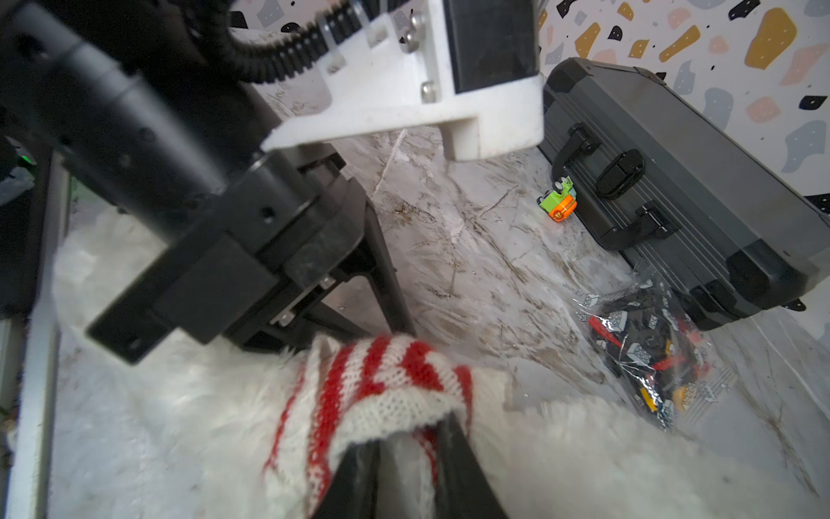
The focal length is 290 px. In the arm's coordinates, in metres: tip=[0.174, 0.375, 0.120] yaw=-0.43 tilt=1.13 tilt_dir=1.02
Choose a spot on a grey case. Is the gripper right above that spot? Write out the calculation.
Grey case: at (701, 215)
Going straight down, the gripper lands at: (405, 423)
Gap right in the image: about 0.294 m
Gap up in the image: about 0.175 m
Image right, in the arm's axes = (cos(yaw), sin(yaw)) = (cos(-0.43), sin(-0.43)) = (0.909, -0.417)
Image up, in the arm's axes = (-sin(yaw), cos(yaw)) = (0.417, 0.909)
Move = gap right * image right + gap up * image up = 0.294 * (0.909, -0.417) + 0.175 * (0.417, 0.909) = (0.340, 0.036) m
New position = tip + move = (0.174, 0.375) + (0.340, 0.036) = (0.514, 0.411) m
Distance to move = sqrt(0.340^2 + 0.036^2) = 0.342 m
Lined up (within 0.02 m)? 0.342 >= 0.02, so no
